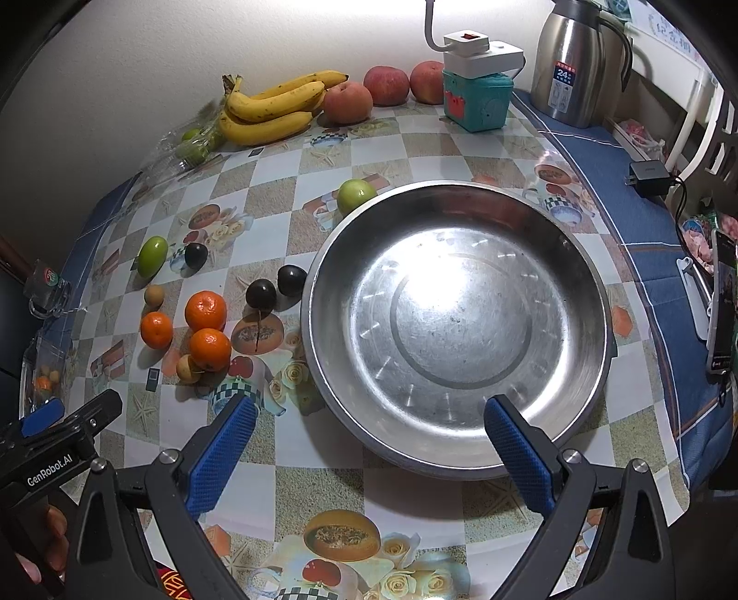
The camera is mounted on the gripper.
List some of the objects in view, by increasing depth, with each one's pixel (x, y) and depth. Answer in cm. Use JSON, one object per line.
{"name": "large metal basin", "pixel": [429, 302], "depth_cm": 22.2}
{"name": "black plum", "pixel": [291, 279], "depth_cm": 22.8}
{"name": "black plum", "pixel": [260, 295], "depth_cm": 22.9}
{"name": "green fruit", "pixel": [353, 193], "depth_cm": 23.7}
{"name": "black plum", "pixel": [196, 254], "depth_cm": 26.4}
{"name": "teal plastic box", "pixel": [479, 104], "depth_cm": 26.7}
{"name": "green fruit", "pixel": [152, 254], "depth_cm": 26.9}
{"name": "pink peach", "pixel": [348, 102], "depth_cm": 31.1}
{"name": "yellow banana bunch", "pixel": [302, 98], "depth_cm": 31.7}
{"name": "pink peach", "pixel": [426, 82], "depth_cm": 31.9}
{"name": "yellow banana bunch", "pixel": [330, 78], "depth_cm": 32.5}
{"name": "pink peach", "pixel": [387, 86], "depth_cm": 32.7}
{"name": "yellow banana bunch", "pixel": [282, 127], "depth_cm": 33.9}
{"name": "green fruit", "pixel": [194, 152], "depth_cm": 35.9}
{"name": "green fruit", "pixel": [215, 139], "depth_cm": 37.2}

